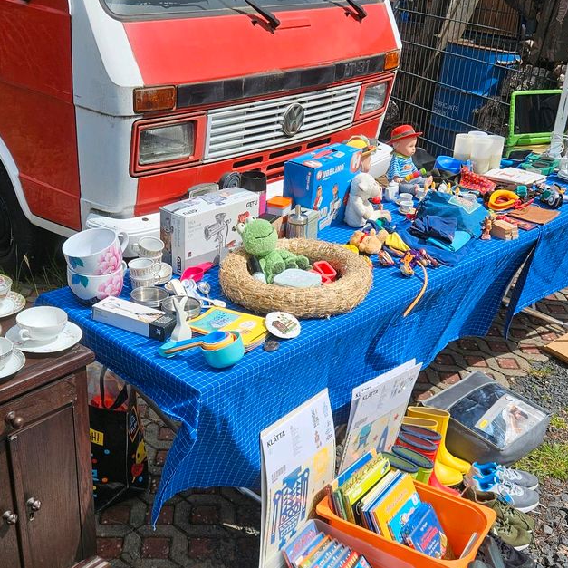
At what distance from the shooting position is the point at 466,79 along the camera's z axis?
6.41 meters

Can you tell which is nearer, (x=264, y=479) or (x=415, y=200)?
(x=264, y=479)

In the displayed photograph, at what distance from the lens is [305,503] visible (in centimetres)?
258

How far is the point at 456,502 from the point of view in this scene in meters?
2.77

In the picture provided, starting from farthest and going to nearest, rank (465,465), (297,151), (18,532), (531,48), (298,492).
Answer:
(531,48) → (297,151) → (465,465) → (298,492) → (18,532)

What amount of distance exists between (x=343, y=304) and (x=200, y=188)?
108 cm

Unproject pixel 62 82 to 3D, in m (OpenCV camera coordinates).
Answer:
(-1.02, -0.93, 3.50)

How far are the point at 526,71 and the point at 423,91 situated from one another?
0.91 meters

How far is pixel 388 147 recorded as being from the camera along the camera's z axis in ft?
13.8

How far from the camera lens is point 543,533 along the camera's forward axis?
3.17 meters

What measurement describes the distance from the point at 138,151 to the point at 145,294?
1.05 m

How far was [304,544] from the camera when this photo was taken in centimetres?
251

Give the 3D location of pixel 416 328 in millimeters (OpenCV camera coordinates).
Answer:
(553, 187, 3108)

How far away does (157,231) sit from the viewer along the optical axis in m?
3.44

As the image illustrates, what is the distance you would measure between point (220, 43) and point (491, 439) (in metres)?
2.25

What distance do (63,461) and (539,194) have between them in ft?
9.13

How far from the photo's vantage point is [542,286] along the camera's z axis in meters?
3.86

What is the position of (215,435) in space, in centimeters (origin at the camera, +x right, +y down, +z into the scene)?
(-22, 47, 229)

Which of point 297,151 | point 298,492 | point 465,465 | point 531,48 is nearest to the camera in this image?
point 298,492

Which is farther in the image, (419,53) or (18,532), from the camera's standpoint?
(419,53)

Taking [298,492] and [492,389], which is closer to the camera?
[298,492]

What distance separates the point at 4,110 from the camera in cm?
389

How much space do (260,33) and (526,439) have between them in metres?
2.36
